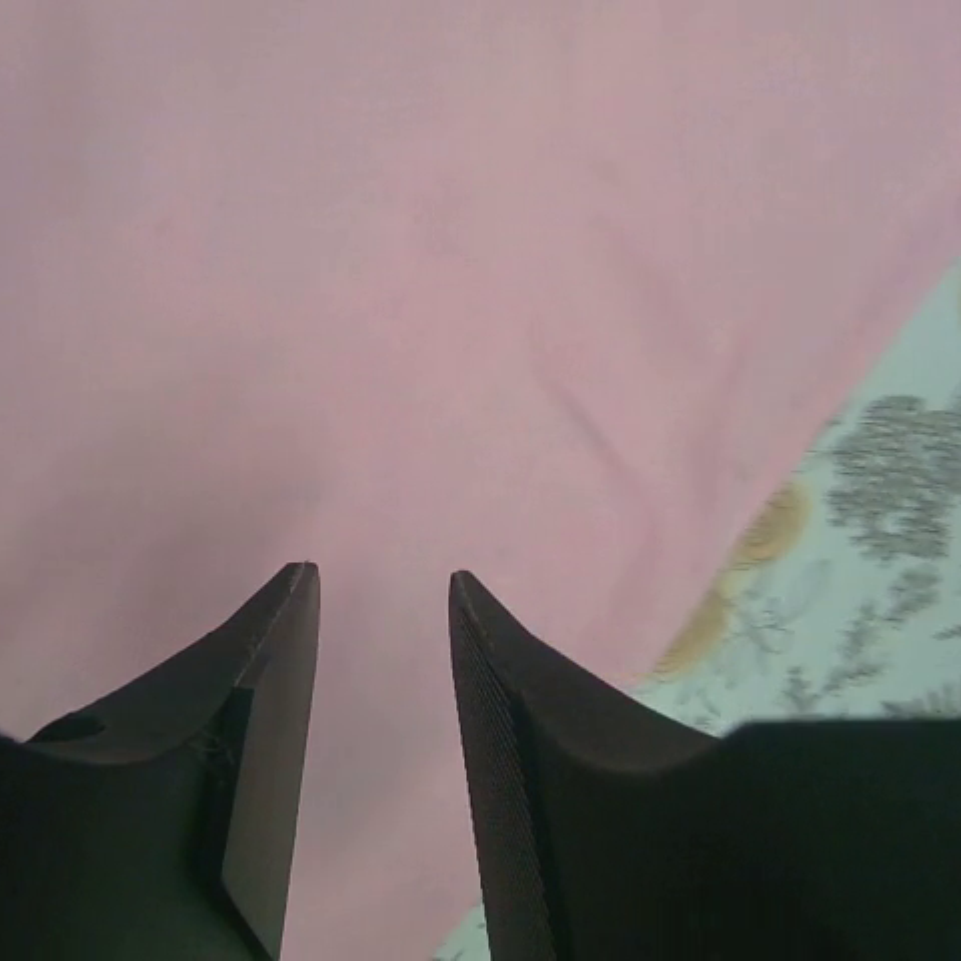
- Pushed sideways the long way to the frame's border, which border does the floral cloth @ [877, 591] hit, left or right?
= left
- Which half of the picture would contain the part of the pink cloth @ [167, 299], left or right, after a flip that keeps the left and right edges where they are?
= left
